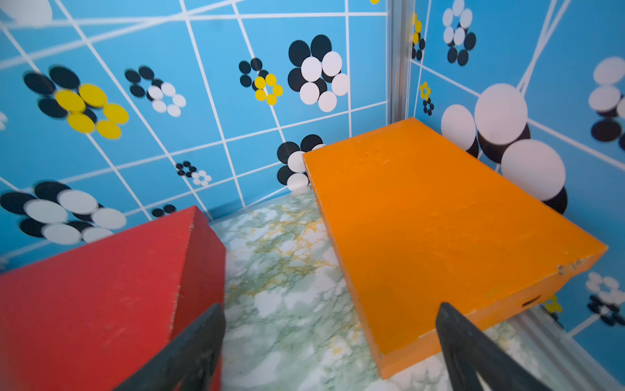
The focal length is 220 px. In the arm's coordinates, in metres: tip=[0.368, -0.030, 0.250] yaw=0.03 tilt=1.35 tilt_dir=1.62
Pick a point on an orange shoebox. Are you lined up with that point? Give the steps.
Orange shoebox: at (439, 234)
Where the gripper would land if it went straight down: (344, 389)
Error right in the picture ≈ 0.121 m
Error up in the picture ≈ 0.128 m
Picture right, in the arm's axes = (cos(yaw), sin(yaw)) = (cos(0.03), sin(0.03)) = (1.000, 0.030)
Picture up, in the arm's axes = (-sin(yaw), cos(yaw)) = (-0.030, 1.000)
Move = error right × picture right + error up × picture up = 0.121 × (1.000, 0.030) + 0.128 × (-0.030, 1.000) = (0.117, 0.132) m
New position = tip + move = (0.368, -0.030) + (0.117, 0.132) = (0.485, 0.102) m
Length of the move = √(0.117² + 0.132²) = 0.176 m
Lined up (within 0.02 m)? 0.176 ≥ 0.02, so no
